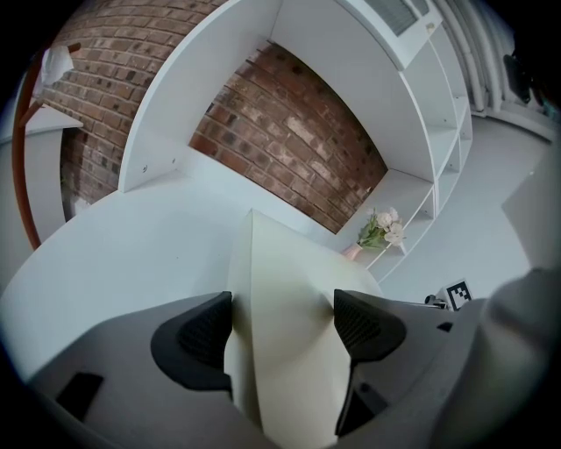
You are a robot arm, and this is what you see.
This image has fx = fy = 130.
Q: How far into the scene is the board at (280,299), counting from the camera?
A. 9.8 centimetres
B. 2.4 centimetres
C. 4.9 centimetres
D. 1.2 centimetres
A: A
Q: ok so the spot at (231,335) and the brick wall at (289,132), which one is further away from the camera in this shot
A. the brick wall at (289,132)
B. the spot at (231,335)
A: A
Q: Let me know the depth of the spot at (319,343).
A. 19.0 centimetres
B. 2.1 centimetres
C. 4.4 centimetres
D. 9.2 centimetres
A: D
